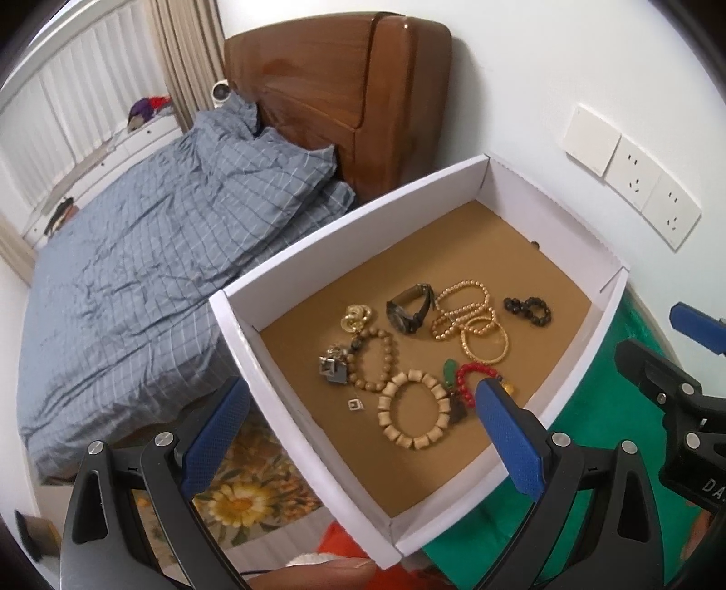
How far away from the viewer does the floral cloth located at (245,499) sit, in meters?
It's 0.843 m away.
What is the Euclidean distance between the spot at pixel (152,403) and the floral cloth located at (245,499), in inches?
It comes to 21.1 in.
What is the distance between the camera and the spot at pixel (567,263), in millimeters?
373 mm or so.
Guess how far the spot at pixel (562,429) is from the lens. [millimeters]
268 mm or so.
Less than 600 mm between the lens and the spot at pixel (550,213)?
yes
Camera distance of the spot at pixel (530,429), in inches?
Estimated at 2.8 in.
